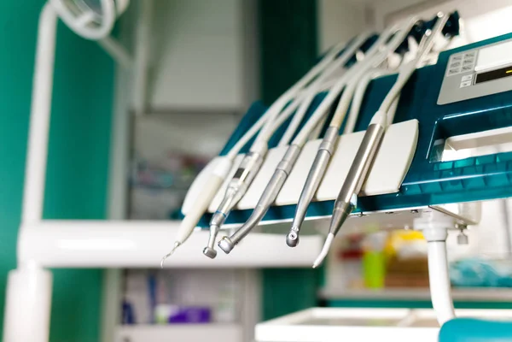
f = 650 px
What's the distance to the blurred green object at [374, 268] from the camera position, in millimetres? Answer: 1958 millimetres
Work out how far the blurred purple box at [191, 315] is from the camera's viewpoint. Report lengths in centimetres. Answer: 198.4 centimetres
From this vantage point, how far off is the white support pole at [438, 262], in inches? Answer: 40.4 inches
